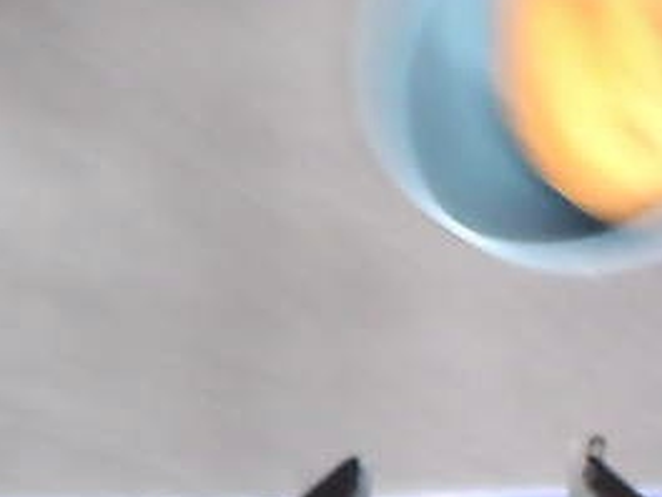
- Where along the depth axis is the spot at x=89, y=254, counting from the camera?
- 17.3 in.
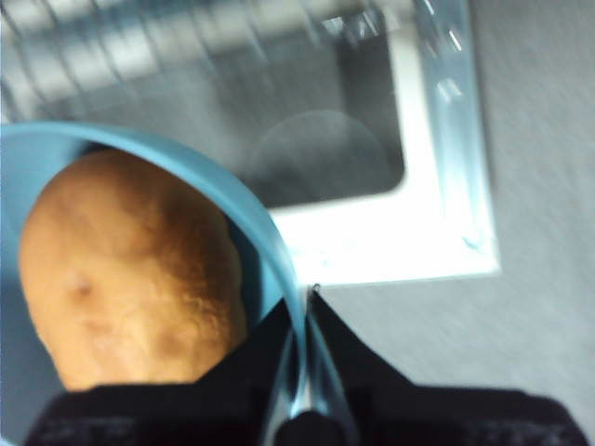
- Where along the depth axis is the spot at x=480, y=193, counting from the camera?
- 7.7 in.
